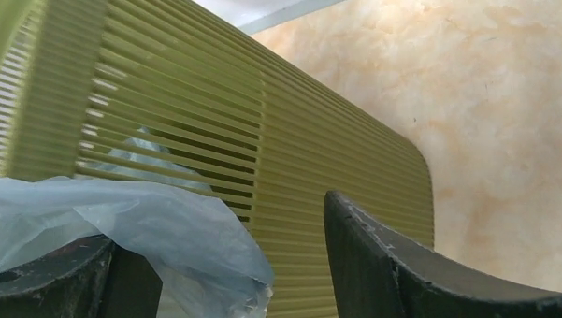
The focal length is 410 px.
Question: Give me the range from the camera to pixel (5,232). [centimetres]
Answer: 10.5

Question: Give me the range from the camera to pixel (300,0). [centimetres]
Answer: 51.1

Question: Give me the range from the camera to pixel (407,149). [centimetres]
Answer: 32.5

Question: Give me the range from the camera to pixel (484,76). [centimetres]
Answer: 32.1

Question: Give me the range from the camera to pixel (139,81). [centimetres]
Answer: 15.5

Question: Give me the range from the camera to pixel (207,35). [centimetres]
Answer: 18.5

